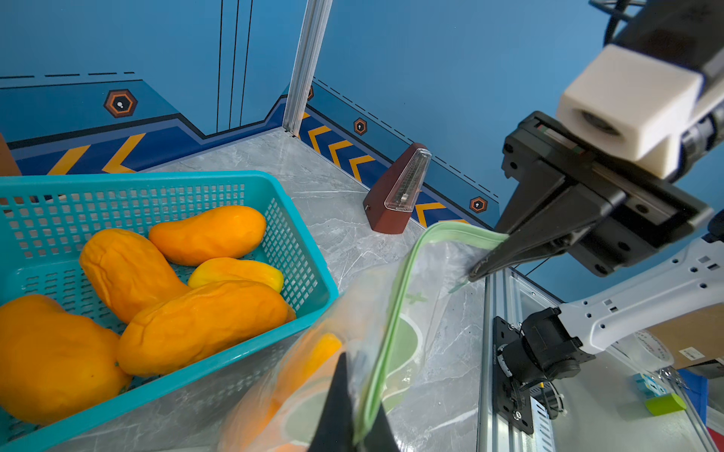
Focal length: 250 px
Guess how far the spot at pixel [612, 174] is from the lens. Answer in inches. Depth: 5.7 inches.
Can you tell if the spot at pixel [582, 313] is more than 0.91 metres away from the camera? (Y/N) N.
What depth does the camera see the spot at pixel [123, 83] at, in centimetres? Roughly 39.4 centimetres.
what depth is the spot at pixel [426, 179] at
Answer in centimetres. It's about 73.1 centimetres away.
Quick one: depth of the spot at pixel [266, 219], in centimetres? Depth: 43.8 centimetres.
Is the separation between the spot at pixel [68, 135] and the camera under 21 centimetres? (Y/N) N.
